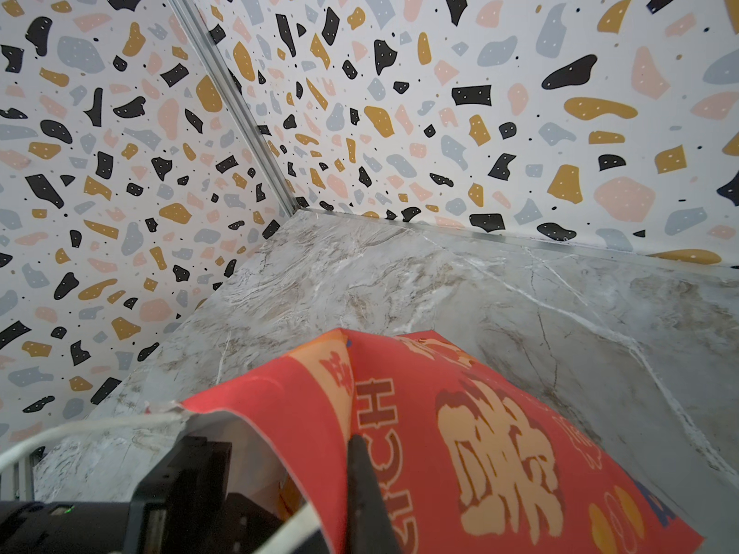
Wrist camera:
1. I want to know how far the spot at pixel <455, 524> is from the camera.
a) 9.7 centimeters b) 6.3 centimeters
a) 9.7 centimeters
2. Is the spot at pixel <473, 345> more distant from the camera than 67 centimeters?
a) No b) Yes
a) No
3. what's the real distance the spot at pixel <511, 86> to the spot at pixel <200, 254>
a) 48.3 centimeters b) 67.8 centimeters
b) 67.8 centimeters
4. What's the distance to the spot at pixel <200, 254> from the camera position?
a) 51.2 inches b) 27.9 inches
b) 27.9 inches
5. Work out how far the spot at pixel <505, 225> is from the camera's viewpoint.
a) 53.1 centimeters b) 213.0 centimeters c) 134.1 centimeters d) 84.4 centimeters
a) 53.1 centimeters
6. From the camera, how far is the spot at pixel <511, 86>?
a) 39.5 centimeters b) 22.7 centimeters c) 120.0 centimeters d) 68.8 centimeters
a) 39.5 centimeters
